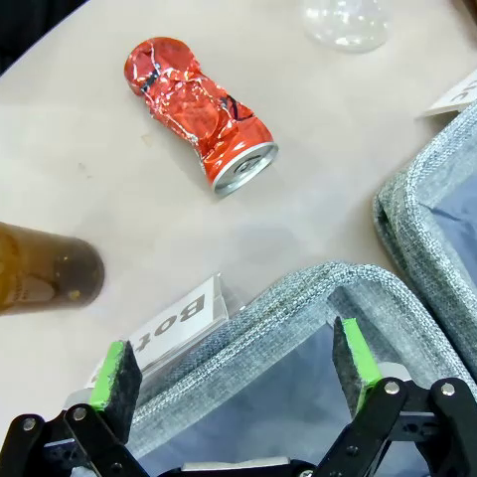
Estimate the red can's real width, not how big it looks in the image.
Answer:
About 1.7in.
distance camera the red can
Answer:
About 8.2in.
